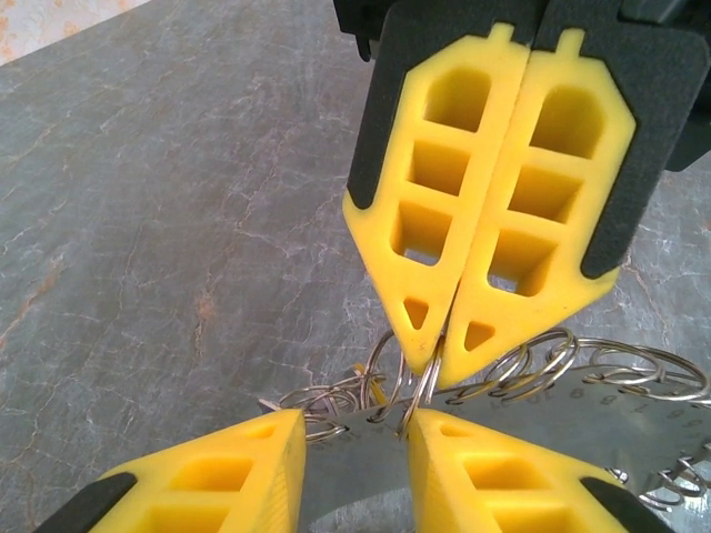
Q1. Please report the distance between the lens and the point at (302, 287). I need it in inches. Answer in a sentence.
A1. That's 10.7 inches.

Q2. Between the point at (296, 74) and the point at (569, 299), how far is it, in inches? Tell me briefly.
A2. Close to 16.1 inches.

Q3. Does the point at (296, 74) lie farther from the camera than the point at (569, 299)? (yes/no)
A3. yes

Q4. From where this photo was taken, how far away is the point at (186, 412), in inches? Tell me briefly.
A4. 8.7 inches.

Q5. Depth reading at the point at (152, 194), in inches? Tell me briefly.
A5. Maybe 12.4 inches.

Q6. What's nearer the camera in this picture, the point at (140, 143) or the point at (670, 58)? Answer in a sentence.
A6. The point at (670, 58) is closer.

